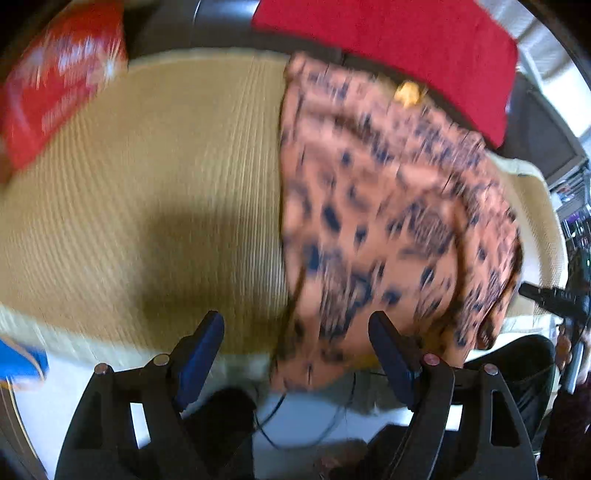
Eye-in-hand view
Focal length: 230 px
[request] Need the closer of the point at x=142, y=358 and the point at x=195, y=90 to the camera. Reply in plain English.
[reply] Going with the point at x=142, y=358.
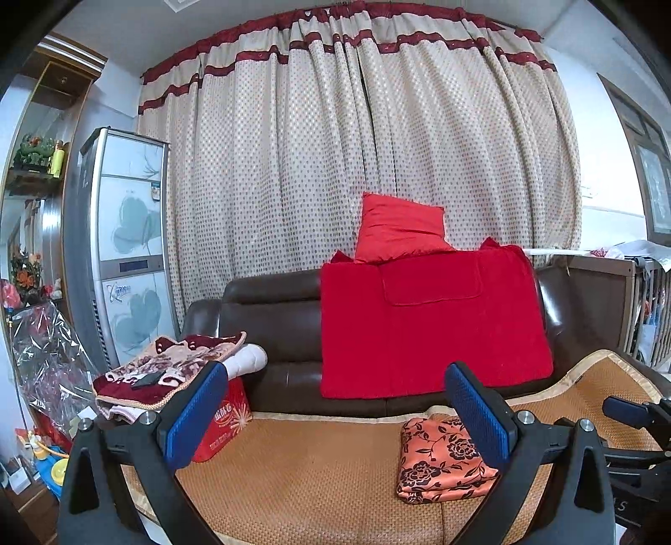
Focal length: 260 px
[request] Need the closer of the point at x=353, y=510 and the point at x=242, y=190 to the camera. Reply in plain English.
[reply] Going with the point at x=353, y=510.
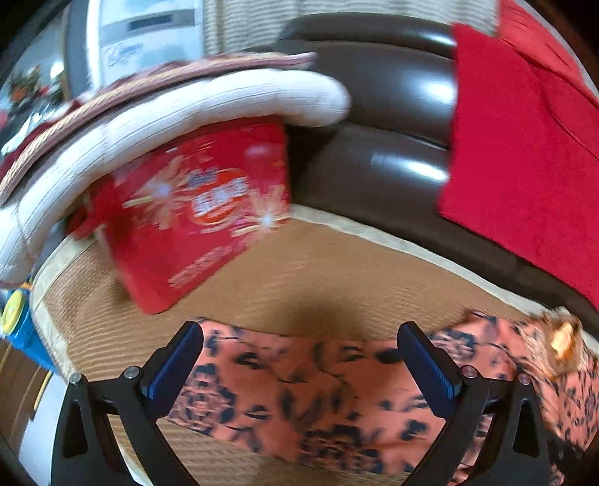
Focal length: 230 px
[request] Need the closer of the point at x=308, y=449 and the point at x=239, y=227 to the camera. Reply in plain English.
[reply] Going with the point at x=308, y=449.
